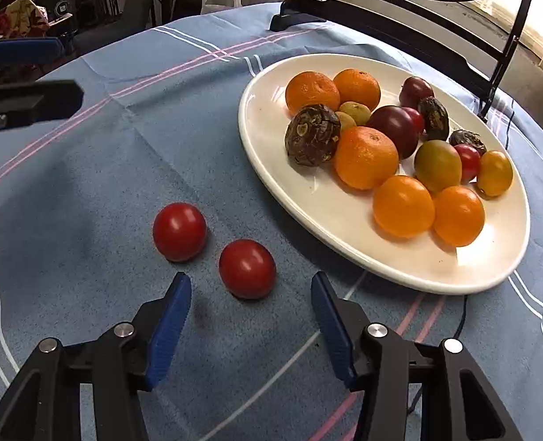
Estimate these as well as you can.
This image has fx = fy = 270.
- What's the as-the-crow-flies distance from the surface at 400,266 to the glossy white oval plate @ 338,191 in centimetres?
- 6.2 centimetres
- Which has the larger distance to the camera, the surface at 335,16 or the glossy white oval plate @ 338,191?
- The surface at 335,16
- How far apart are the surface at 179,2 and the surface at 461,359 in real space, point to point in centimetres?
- 182.2 centimetres
